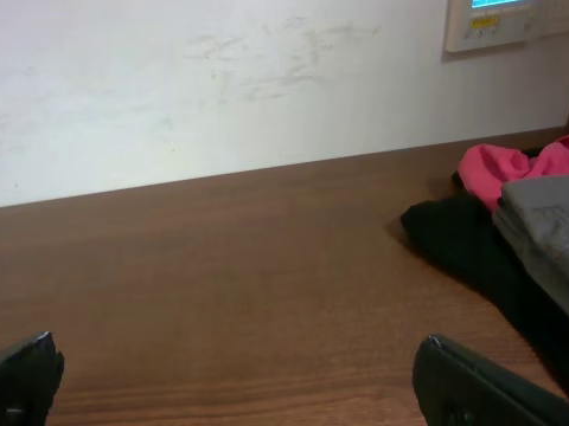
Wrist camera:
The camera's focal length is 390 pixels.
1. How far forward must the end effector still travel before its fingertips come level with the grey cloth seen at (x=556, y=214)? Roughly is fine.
Looks like 21 cm.
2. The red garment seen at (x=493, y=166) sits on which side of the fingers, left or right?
Hmm, right.
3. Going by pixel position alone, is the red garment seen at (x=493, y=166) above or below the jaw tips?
In the picture, the red garment seen at (x=493, y=166) is above the jaw tips.
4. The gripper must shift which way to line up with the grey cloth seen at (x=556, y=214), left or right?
Should be right.
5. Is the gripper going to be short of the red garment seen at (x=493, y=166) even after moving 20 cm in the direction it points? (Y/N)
Y.
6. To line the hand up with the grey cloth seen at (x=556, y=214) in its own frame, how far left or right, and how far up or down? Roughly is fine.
To line the gripper up with the grey cloth seen at (x=556, y=214) in its own frame, it should move 26 cm to the right and 6 cm down.
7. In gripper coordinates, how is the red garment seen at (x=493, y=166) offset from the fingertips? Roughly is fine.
Move the gripper 28 cm to the right, 6 cm down and 33 cm forward.
